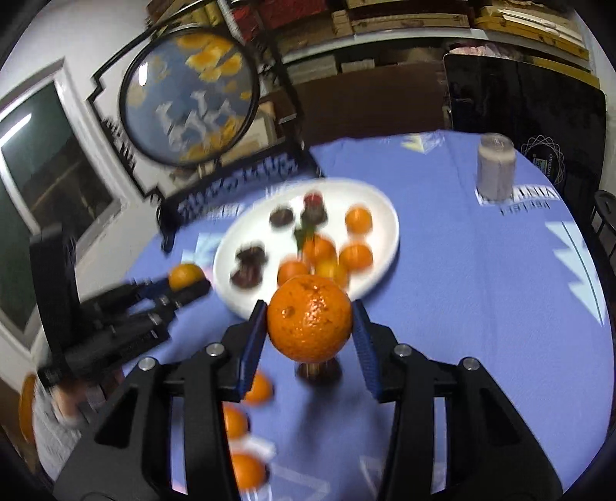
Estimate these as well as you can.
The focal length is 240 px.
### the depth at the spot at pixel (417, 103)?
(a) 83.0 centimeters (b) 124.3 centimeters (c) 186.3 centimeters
(a) 83.0 centimeters

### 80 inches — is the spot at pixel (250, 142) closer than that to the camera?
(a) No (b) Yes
(b) Yes

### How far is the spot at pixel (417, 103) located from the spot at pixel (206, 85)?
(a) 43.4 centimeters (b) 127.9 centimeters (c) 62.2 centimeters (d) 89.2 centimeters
(d) 89.2 centimeters

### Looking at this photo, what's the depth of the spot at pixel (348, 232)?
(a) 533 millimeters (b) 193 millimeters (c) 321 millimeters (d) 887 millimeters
(c) 321 millimeters

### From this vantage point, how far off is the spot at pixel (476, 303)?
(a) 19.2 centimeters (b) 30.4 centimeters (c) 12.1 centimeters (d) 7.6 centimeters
(a) 19.2 centimeters

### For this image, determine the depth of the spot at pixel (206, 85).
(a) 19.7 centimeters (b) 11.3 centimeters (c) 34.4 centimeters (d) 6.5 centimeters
(c) 34.4 centimeters

